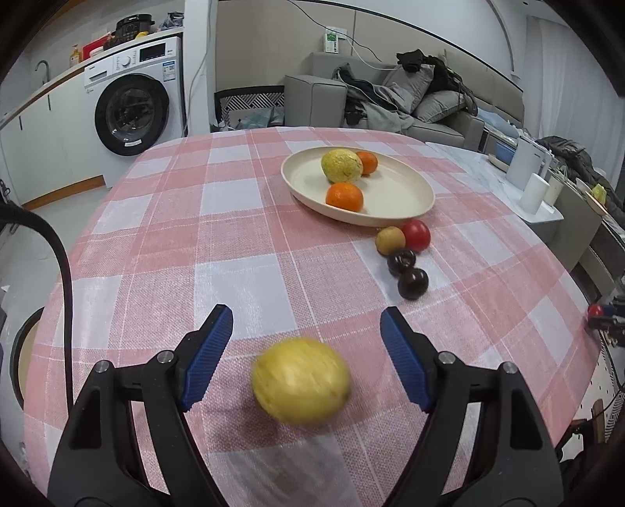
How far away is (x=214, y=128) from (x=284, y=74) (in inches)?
29.63

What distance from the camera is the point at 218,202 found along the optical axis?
0.268 m

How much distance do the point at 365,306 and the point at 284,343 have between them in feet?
0.271

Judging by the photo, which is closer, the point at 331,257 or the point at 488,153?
the point at 331,257

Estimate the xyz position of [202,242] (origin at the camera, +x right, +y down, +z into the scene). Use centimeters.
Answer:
(-10.0, -0.1, 21.5)

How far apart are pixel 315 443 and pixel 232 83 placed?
1.961 meters

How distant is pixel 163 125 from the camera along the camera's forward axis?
1003mm

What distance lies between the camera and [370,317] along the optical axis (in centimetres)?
16.8

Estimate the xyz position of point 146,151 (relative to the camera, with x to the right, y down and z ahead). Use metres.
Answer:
(-0.349, -0.201, 0.410)

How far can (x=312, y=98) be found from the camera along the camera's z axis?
1001mm

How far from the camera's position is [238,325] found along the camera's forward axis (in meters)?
0.156

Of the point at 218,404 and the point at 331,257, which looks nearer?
the point at 218,404

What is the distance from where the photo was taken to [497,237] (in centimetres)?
25.9

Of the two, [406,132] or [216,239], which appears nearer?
[216,239]

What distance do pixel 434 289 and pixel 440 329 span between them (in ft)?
0.139

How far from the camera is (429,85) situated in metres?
1.280

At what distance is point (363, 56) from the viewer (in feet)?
4.813
